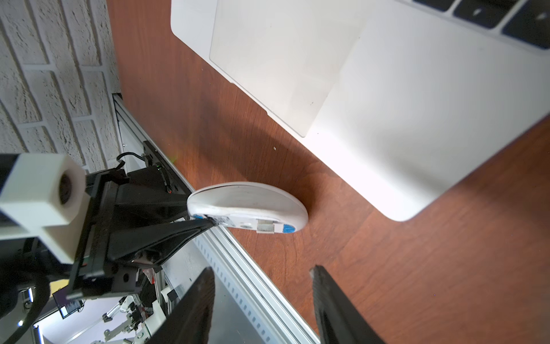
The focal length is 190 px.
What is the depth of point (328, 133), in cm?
14.1
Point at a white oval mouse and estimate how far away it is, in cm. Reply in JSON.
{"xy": [241, 204], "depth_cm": 15.3}
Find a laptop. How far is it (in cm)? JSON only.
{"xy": [428, 87], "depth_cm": 9.9}
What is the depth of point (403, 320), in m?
0.15
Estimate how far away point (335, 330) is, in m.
0.07
